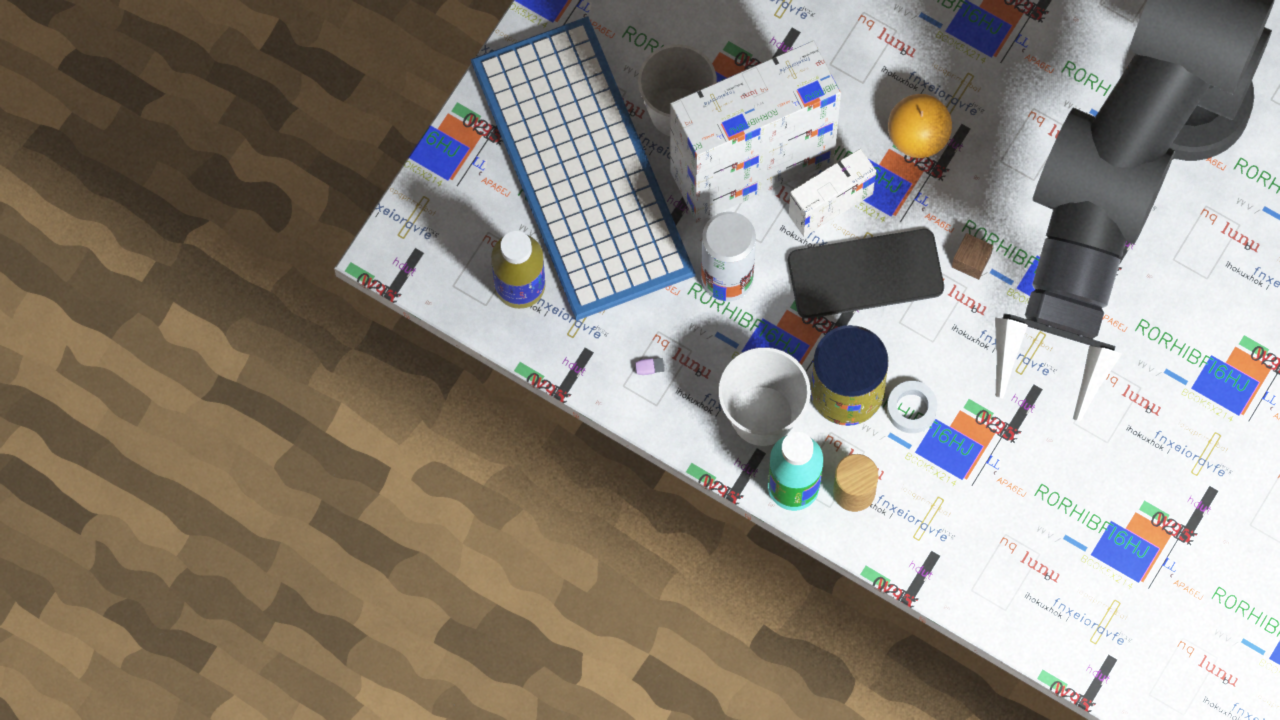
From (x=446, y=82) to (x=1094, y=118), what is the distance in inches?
58.05

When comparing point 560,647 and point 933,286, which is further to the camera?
point 560,647

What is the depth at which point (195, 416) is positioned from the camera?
17.976ft

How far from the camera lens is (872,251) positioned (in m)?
4.599

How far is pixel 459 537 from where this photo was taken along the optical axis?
5.432 m

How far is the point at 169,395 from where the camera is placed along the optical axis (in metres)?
5.487

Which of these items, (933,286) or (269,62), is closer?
(933,286)

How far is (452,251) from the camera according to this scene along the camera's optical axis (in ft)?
15.125

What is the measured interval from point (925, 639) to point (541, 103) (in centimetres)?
105.7

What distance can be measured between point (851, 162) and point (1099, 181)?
14.28 inches

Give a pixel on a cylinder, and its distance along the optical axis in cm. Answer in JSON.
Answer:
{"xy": [855, 482], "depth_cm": 446.8}

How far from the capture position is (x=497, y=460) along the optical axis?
5.461 meters

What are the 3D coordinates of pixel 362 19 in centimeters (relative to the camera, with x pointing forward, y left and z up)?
(563.1, 34.6, 42.4)

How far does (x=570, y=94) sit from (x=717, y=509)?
93.3 cm

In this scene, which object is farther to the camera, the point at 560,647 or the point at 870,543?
the point at 560,647

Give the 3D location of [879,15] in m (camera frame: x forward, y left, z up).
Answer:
(4.684, -0.248, 0.357)

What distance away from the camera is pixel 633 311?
4.590 meters

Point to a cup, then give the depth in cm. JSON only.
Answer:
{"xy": [764, 394], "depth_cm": 455.9}

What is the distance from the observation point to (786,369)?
14.793 ft
